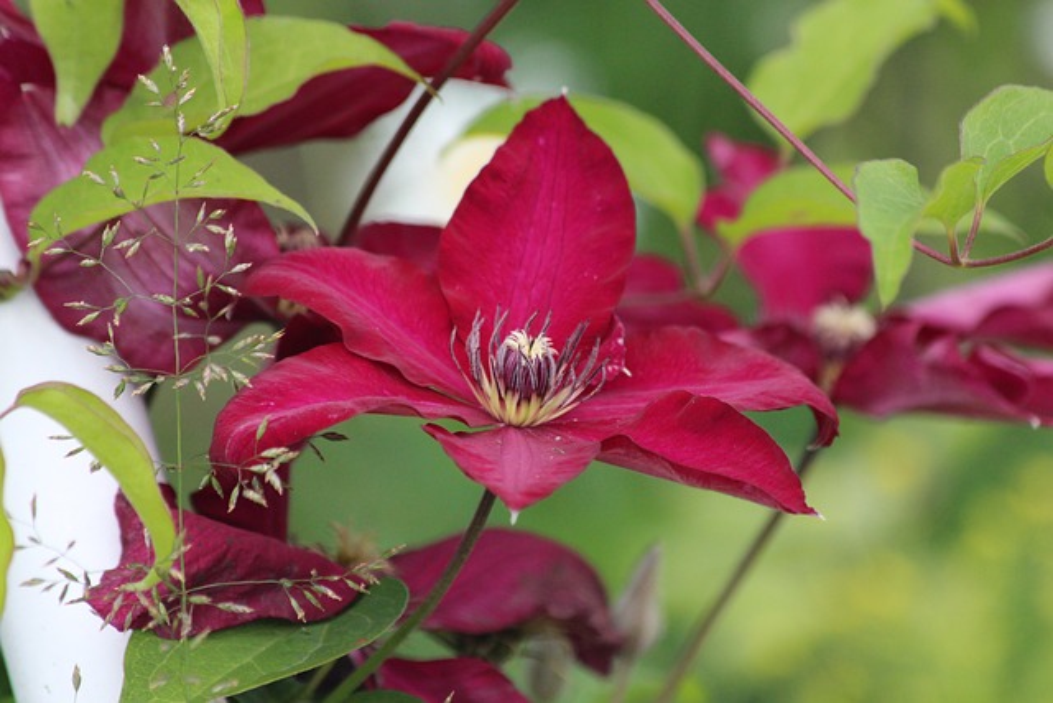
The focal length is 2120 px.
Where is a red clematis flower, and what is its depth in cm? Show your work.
Location: (522, 341)
Opposite edges: (250, 292), (828, 400)
Apparent size = √((828 - 250)² + (400 - 292)²) = 588 px
Physical size ≈ 12.4 cm
Distance from the camera = focal length × physical size / apparent size = 2120 × 12.4 / 588 = 44.7 cm
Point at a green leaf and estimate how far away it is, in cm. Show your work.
Location: (267, 71)
Opposite edges: (106, 121), (379, 41)
Apparent size = √((379 - 106)² + (121 - 41)²) = 284 px
Physical size ≈ 5.9 cm
Distance from the camera = focal length × physical size / apparent size = 2120 × 5.9 / 284 = 44.0 cm
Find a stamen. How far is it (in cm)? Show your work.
Location: (530, 372)
Opposite edges: (454, 358), (604, 381)
Apparent size = √((604 - 454)² + (381 - 358)²) = 152 px
Physical size ≈ 3.2 cm
Distance from the camera = focal length × physical size / apparent size = 2120 × 3.2 / 152 = 44.6 cm
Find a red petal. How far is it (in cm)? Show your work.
Location: (364, 89)
Opposite edges: (222, 145), (489, 43)
Apparent size = √((489 - 222)² + (145 - 43)²) = 286 px
Physical size ≈ 6.5 cm
Distance from the camera = focal length × physical size / apparent size = 2120 × 6.5 / 286 = 48.2 cm
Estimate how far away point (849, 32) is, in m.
0.571
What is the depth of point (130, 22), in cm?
46.1
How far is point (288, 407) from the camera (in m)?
0.407
